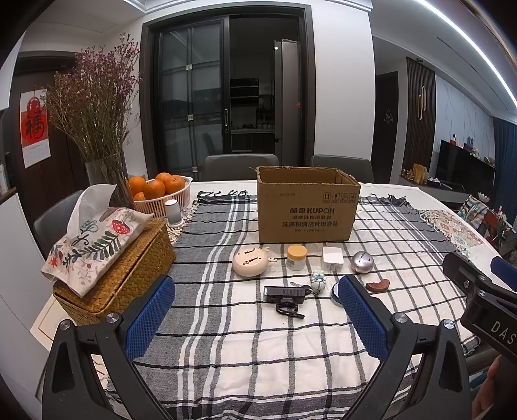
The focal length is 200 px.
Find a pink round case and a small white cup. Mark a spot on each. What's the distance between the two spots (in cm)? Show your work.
Pink round case: pixel (249, 262), depth ≈ 36.4 cm
Small white cup: pixel (173, 213), depth ≈ 52.8 cm
Offset across the image ≈ 24.2 cm
Depth offset = 52.8 − 36.4 = 16.4 cm
Straight-line distance = √(offset across the image² + depth offset²) = √(24.2² + 16.4²) = 29.2 cm
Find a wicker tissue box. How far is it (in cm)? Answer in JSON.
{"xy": [122, 275], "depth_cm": 24.0}
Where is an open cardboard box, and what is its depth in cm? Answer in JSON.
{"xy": [307, 206], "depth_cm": 41.4}
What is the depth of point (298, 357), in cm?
22.7
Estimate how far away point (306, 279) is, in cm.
36.4
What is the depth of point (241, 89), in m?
2.979
